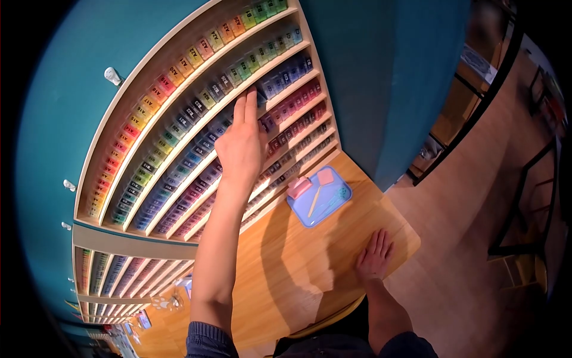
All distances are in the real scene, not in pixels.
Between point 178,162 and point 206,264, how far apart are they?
0.644 ft

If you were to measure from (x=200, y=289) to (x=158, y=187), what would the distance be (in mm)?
221

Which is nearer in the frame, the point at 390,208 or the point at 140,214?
the point at 140,214

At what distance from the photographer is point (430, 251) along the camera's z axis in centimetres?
102.1

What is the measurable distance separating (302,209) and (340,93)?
395 millimetres

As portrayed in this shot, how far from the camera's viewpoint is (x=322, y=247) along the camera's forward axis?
56.1 cm

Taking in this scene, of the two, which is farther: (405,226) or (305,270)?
(305,270)

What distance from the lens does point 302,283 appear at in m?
0.539

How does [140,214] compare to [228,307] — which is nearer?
[228,307]

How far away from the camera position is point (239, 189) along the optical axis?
26.9 cm

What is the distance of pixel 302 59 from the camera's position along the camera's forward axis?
0.295 metres

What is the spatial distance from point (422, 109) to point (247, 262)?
75.0cm

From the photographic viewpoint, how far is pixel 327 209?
59.1cm

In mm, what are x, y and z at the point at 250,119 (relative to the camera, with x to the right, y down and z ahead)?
(-70, -89, 268)

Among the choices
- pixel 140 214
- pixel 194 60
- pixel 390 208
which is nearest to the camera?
pixel 194 60

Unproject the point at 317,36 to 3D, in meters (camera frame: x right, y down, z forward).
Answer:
(0.038, -0.247, 0.249)

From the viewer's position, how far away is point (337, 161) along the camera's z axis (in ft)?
2.080

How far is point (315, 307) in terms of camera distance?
1.632 feet

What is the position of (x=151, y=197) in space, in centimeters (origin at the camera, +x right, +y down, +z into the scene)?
(-30.7, 4.2, 30.0)

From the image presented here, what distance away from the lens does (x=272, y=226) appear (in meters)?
0.642

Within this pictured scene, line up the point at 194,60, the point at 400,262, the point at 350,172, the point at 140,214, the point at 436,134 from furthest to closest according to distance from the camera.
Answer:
the point at 436,134 > the point at 350,172 > the point at 400,262 > the point at 140,214 > the point at 194,60

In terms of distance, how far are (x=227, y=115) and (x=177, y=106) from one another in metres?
0.097

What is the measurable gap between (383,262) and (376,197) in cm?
21.3
